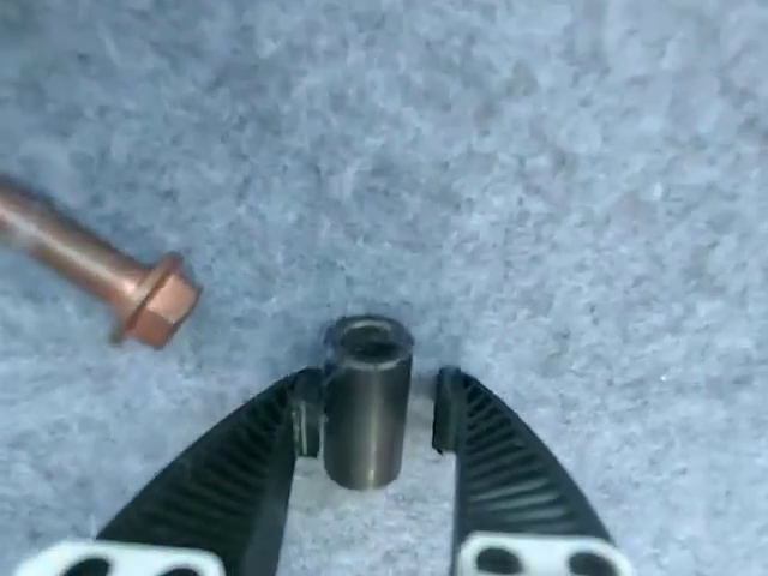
Measure how far the black sleeve @ (366,419) and the loose copper bolt @ (114,279) are from each other. In inches, please. Round it. 2 inches
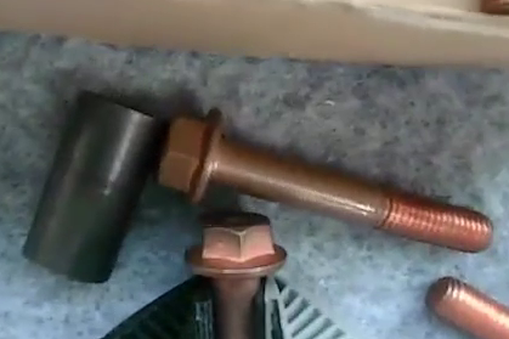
Measure how far the loose sleeve @ (94,188) and the copper bolt @ (237,249) are from each other. In inches, please. Round it. 1 inch
